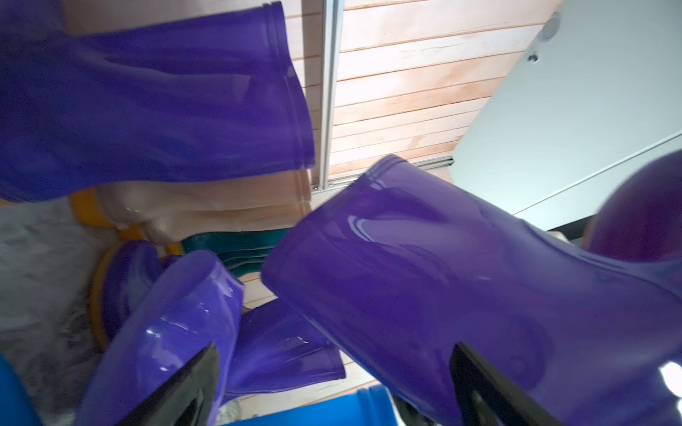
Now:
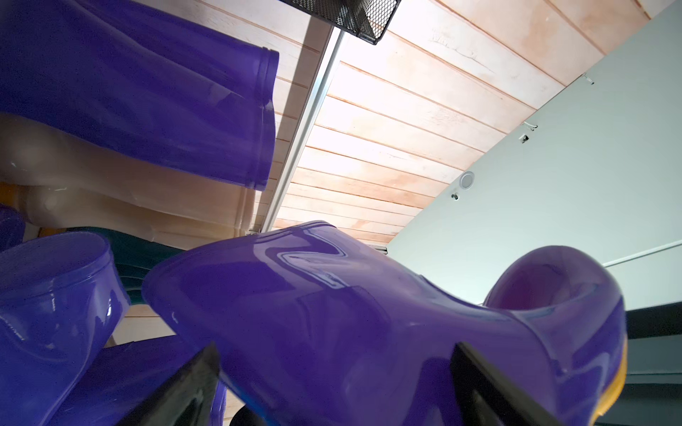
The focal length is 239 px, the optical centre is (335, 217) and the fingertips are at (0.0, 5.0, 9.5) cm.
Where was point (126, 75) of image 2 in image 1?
[166, 111]
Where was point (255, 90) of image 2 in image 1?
[272, 62]
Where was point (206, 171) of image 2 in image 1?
[260, 171]
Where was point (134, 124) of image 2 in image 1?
[189, 152]
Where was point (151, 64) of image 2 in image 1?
[176, 88]
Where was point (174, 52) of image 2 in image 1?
[189, 60]
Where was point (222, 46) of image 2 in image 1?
[225, 29]
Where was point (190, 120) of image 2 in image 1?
[230, 128]
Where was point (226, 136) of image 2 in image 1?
[264, 130]
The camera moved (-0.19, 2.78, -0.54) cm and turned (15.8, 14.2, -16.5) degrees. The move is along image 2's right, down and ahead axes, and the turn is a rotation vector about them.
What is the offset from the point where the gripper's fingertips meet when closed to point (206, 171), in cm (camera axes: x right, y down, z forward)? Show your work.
Same point in image 1: (260, 171)
Lens distortion: small
Corrected for the turn = (260, 171) rotated by (-15.8, -14.2, 16.5) degrees = (200, 206)
Shift in y = 206 - 171 = 35 px
Pixels from centre = 206 - 217 = -11 px
Depth = (focal length * move down - pixels from centre * move ahead) / shift = (239 * 2.78 - (-11) * (-0.54)) / 35 = (664.42 - 5.94) / 35 = 658.48 / 35 = 18.8 cm
Right of the camera ≈ -10.1 cm
Down from the camera ≈ -3.4 cm
From the fingertips = (right, down, depth) - fingertips = (-10.1, -3.4, 18.8) - (0.0, 5.0, 9.5) = (-10.1, -8.4, 9.3) cm
Between the fingers? no
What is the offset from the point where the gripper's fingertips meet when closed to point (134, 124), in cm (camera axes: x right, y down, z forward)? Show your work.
Same point in image 1: (189, 152)
Lens distortion: small
Corrected for the turn = (189, 152) rotated by (-15.8, -14.2, 16.5) degrees = (126, 161)
Shift in y = 161 - 124 = 37 px
Pixels from centre = 161 - 217 = -56 px
Depth = (focal length * move down - pixels from centre * move ahead) / shift = (239 * 2.78 - (-56) * (-0.54)) / 37 = (664.42 - 30.24) / 37 = 634.18 / 37 = 17.1 cm
Right of the camera ≈ -14.3 cm
Down from the camera ≈ -6.3 cm
From the fingertips = (right, down, depth) - fingertips = (-14.3, -6.3, 17.1) - (0.0, 5.0, 9.5) = (-14.3, -11.3, 7.6) cm
Between the fingers? no
